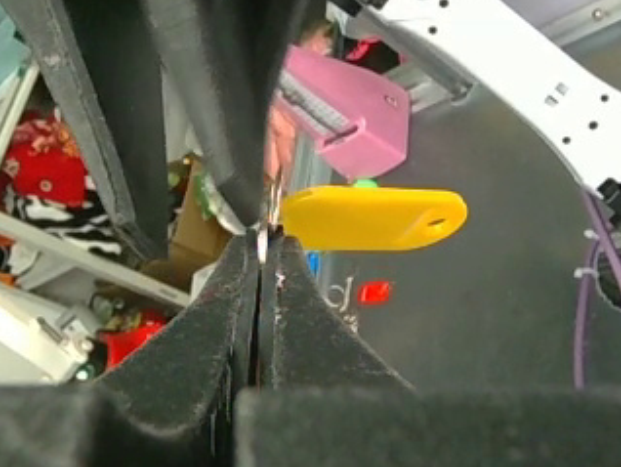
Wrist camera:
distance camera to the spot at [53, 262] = 214.6 cm.
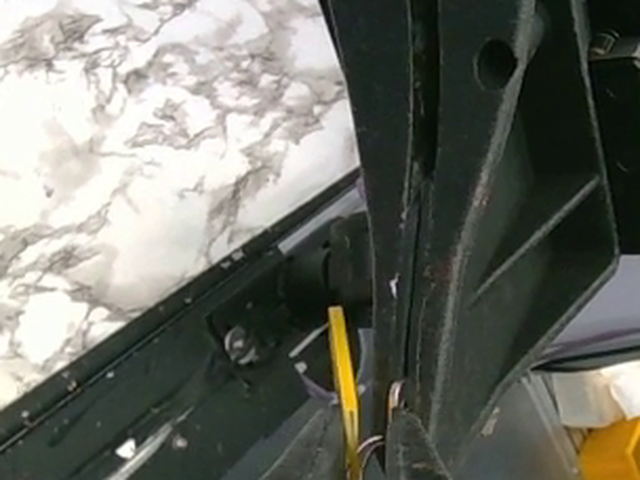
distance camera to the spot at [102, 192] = 64.1 cm.
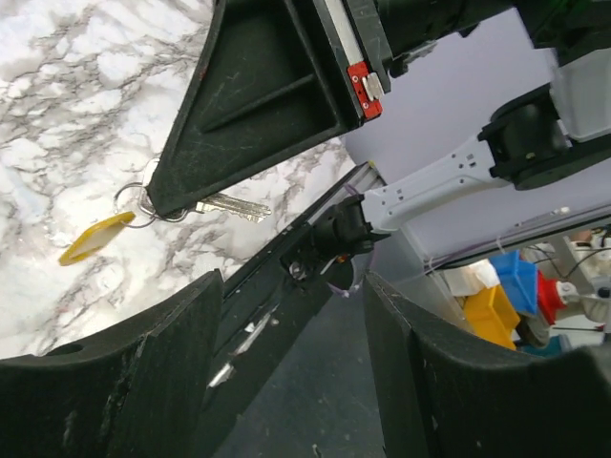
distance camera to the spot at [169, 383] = 9.0 cm.
